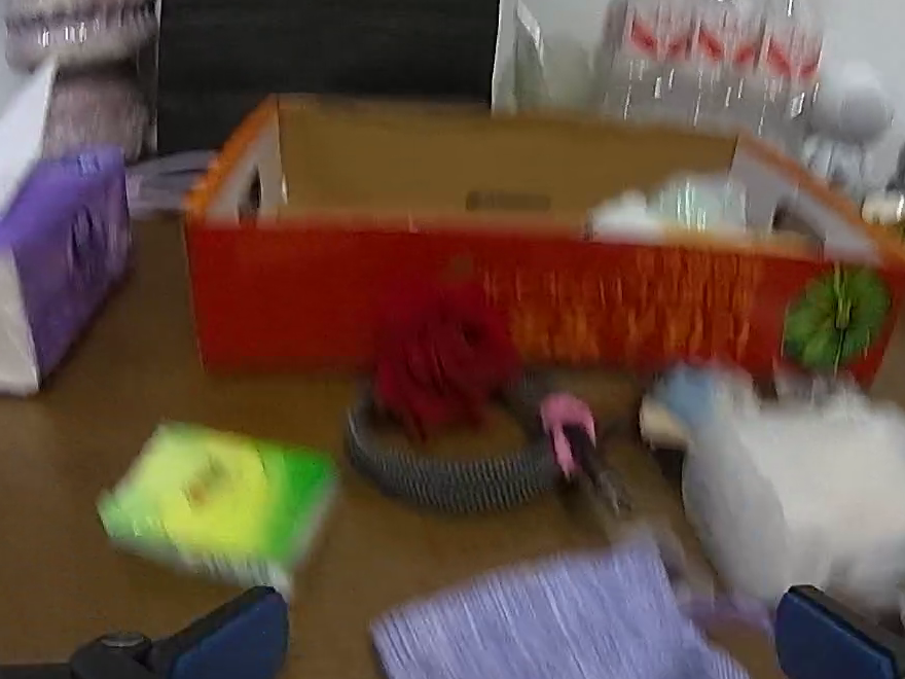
What's the red flower near (447, 357)'s width?
Options: 8.9 cm | 5.2 cm
Answer: 5.2 cm
Report the depth value at the red cardboard box near (265, 250).
Options: 59.9 cm | 13.1 cm | 28.0 cm
Answer: 28.0 cm
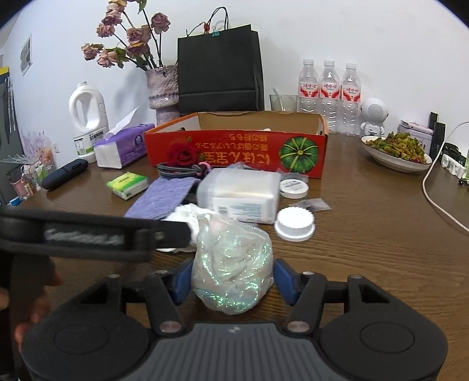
What's the iridescent plastic bag near (233, 262)'s width?
Options: 4.6 cm | 1.8 cm | 2.9 cm
Answer: 4.6 cm
Report the depth value at the black paper bag near (220, 69).
Options: 82.9 cm | 53.5 cm
Answer: 53.5 cm
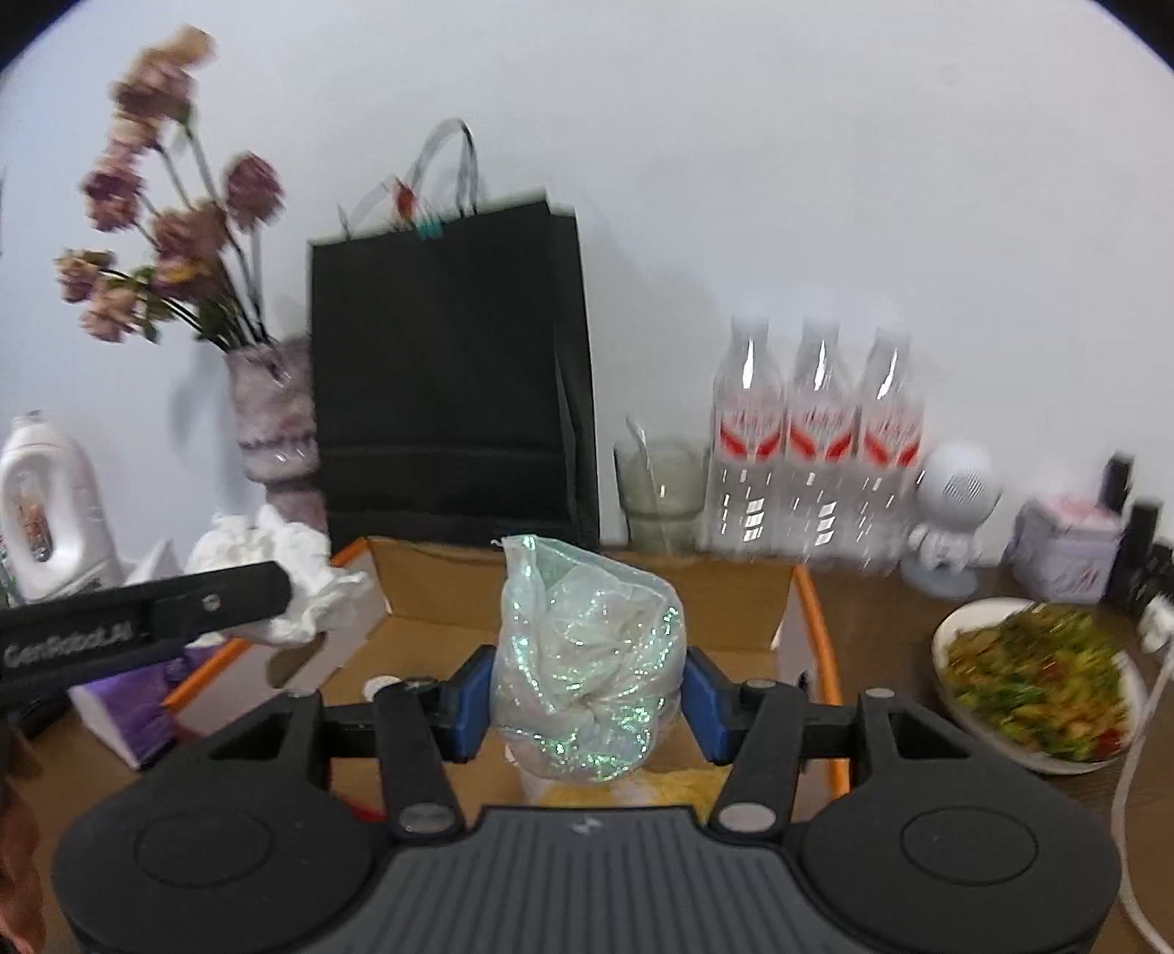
Report the depth value at the iridescent plastic bag near (588, 667).
Options: 20.8 cm | 12.1 cm
Answer: 12.1 cm
